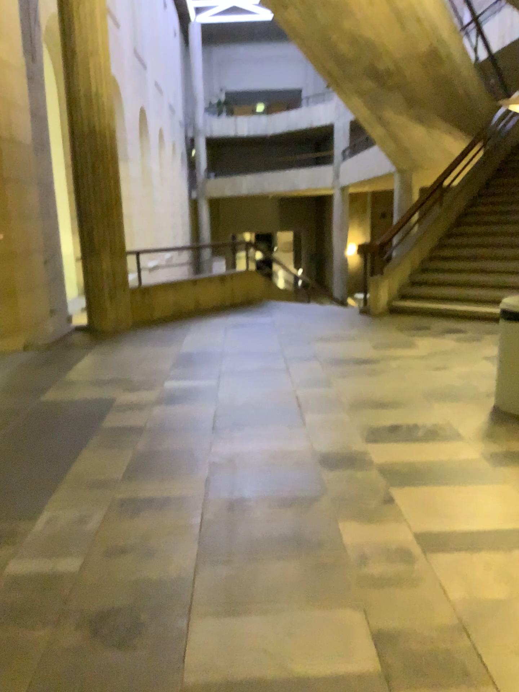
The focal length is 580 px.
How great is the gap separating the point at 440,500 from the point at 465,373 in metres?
2.35

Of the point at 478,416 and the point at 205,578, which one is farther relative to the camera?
the point at 478,416

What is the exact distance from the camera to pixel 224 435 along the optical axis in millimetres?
3635

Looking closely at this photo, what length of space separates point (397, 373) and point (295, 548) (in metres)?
2.82

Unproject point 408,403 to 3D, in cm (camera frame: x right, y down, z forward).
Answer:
(109, 47, 417)

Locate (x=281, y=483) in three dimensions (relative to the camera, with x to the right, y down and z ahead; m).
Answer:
(0.12, 0.75, 2.95)

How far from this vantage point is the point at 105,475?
310cm

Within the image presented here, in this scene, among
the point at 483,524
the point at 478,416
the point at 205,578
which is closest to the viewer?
the point at 205,578

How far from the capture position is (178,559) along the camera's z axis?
2318 mm

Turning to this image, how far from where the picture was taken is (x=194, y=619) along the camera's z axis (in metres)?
1.98

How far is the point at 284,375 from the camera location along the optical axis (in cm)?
489

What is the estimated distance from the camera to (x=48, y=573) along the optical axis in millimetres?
2248

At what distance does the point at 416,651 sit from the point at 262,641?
49 centimetres

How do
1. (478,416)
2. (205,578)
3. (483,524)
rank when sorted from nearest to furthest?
(205,578)
(483,524)
(478,416)

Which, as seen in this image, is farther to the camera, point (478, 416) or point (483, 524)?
point (478, 416)

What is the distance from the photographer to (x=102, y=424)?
12.7 ft

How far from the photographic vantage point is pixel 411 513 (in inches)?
103

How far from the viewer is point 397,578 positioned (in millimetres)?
2158

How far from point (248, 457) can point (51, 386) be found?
7.23 feet

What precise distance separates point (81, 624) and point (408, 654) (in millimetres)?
1082

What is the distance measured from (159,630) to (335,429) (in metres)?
1.98

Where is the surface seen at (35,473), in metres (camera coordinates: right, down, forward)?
(-1.23, 0.74, 3.16)
